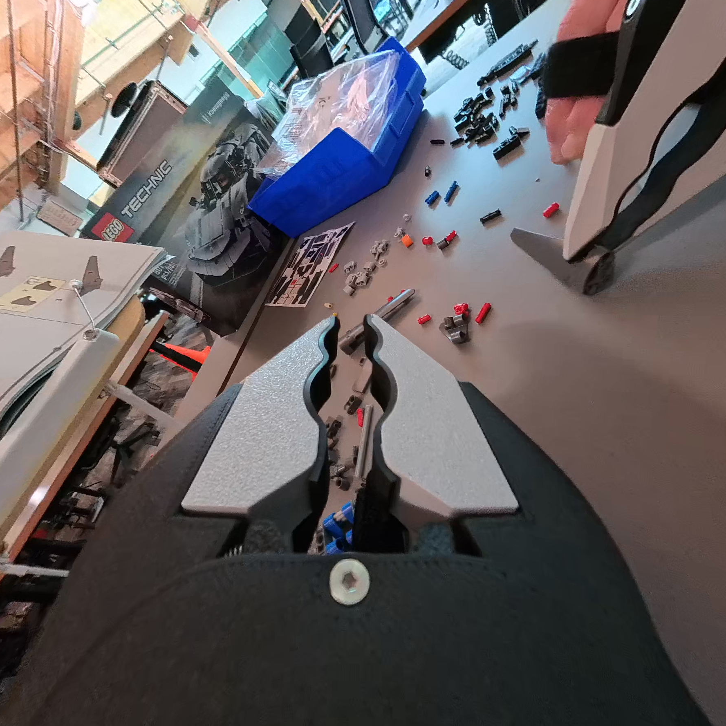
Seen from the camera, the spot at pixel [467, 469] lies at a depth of 72 mm.
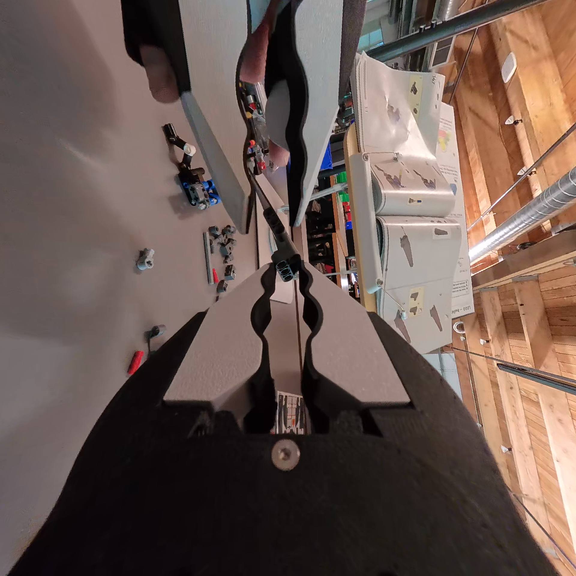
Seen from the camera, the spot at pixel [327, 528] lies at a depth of 40 mm.
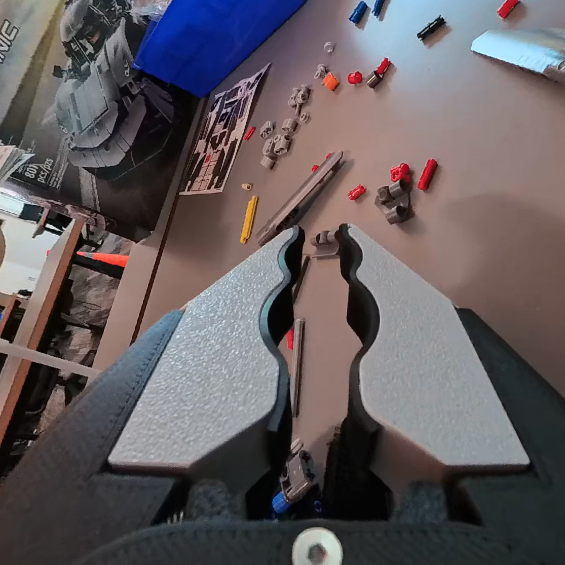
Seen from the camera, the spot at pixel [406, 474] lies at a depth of 66 mm.
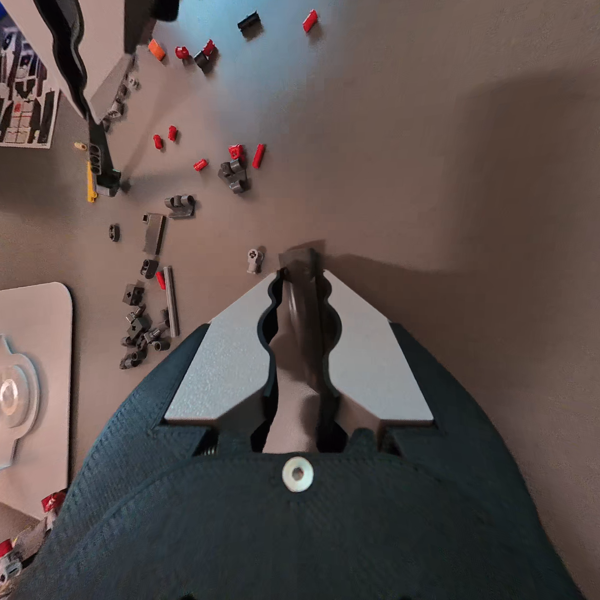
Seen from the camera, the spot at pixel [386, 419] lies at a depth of 62 mm.
